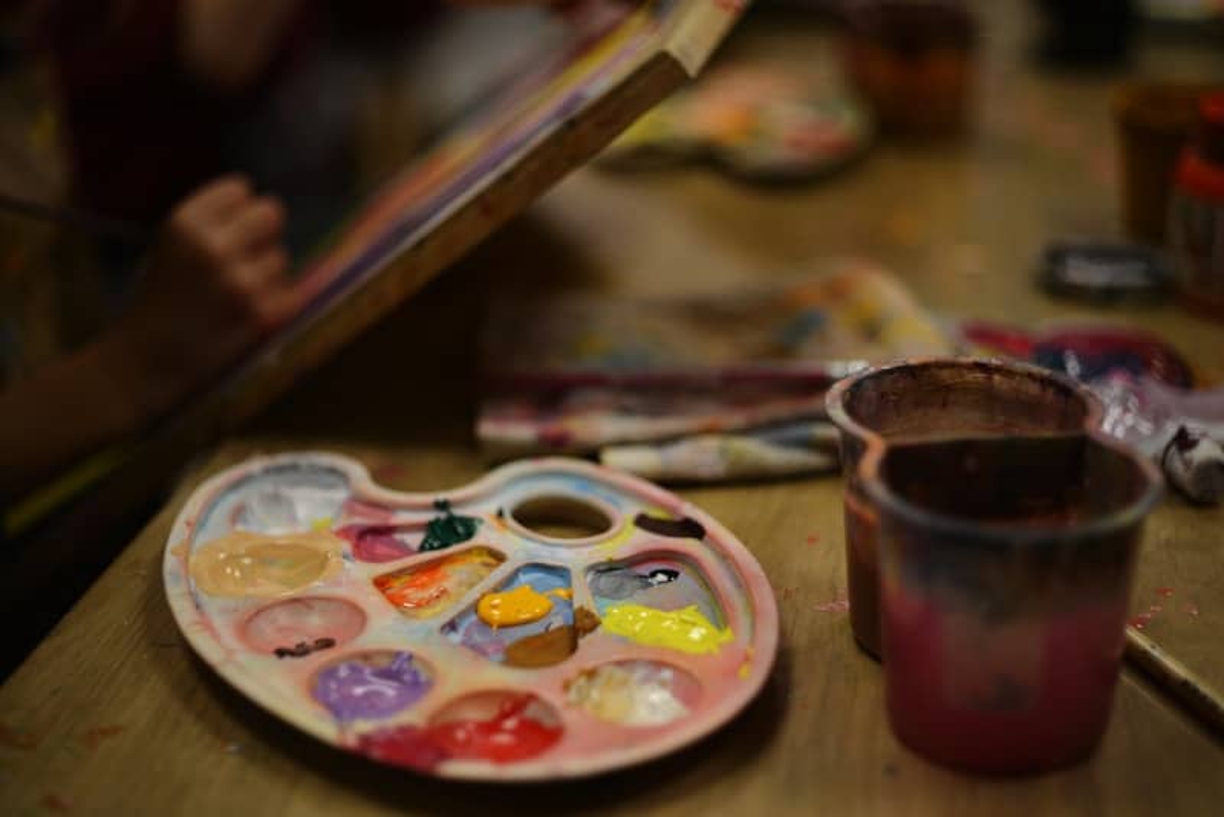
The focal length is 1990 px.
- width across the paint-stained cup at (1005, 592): 7.9 cm.
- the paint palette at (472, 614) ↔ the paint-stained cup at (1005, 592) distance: 19.5 cm.
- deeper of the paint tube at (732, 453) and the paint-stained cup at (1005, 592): The paint tube.
